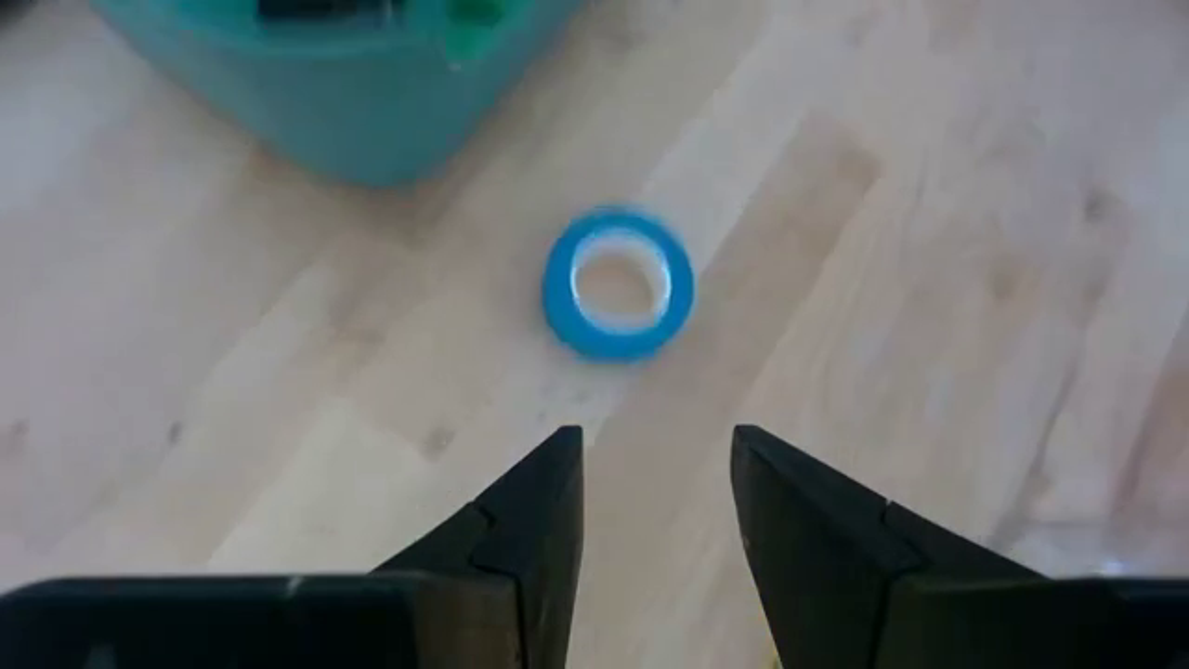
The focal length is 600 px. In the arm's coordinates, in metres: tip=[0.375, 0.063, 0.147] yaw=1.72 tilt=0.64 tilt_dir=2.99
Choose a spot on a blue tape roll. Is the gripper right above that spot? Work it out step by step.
Blue tape roll: pixel (604, 341)
Where the gripper would land: (546, 476)
Gap right in the picture: about 0.019 m
Gap up in the picture: about 0.053 m
Picture right, in the arm's axes = (cos(yaw), sin(yaw)) = (cos(1.72), sin(1.72)) = (-0.149, 0.989)
Picture up, in the arm's axes = (-sin(yaw), cos(yaw)) = (-0.989, -0.149)
Move = gap right * picture right + gap up * picture up = 0.019 * (-0.149, 0.989) + 0.053 * (-0.989, -0.149) = (-0.055, 0.011) m
Target = tip + move = (0.375, 0.063) + (-0.055, 0.011) = (0.320, 0.074) m
Distance to move = sqrt((-0.055)^2 + 0.011^2) = 0.056 m
Lined up (within 0.02 m)? 0.056 >= 0.02, so no
